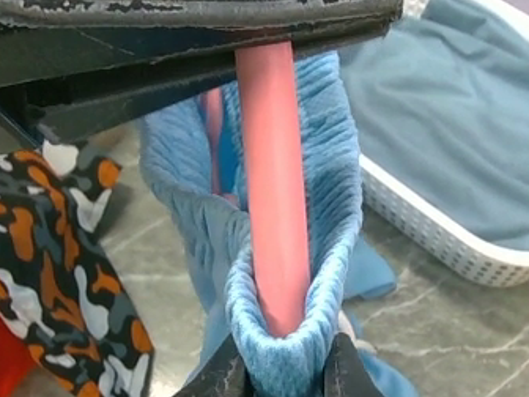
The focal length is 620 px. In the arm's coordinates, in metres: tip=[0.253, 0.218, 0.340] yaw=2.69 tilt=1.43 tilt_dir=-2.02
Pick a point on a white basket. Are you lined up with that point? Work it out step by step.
White basket: pixel (487, 263)
Spot straight below the gripper: (291, 344)
Offset right in the picture ≈ 0.132 m
Offset up in the picture ≈ 0.193 m
Picture right, in the arm's axes = (cos(yaw), sin(yaw)) = (cos(2.69), sin(2.69)) = (-0.900, 0.436)
Picture up, in the arm's axes = (-sin(yaw), cos(yaw)) = (-0.436, -0.900)
Move = offset right · picture right + offset up · picture up = 0.132 · (-0.900, 0.436) + 0.193 · (-0.436, -0.900) = (-0.203, -0.116) m
New position = tip + move = (0.253, 0.218) + (-0.203, -0.116) = (0.050, 0.102) m
Distance to move = √((-0.203)² + (-0.116)²) = 0.234 m
Lined up (within 0.02 m)? 0.234 ≥ 0.02, so no
